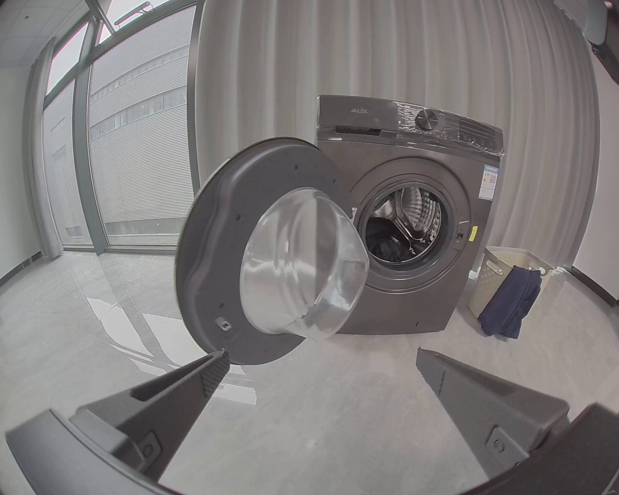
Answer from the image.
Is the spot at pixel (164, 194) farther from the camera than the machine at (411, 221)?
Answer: yep
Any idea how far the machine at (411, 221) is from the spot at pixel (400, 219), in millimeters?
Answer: 48 millimeters
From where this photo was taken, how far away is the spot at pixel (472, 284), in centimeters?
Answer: 106.0 centimeters
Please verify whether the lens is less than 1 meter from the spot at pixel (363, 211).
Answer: yep
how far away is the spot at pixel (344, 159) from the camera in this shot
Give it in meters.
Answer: 0.504 meters
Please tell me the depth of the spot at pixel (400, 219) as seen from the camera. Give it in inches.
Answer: 32.2 inches
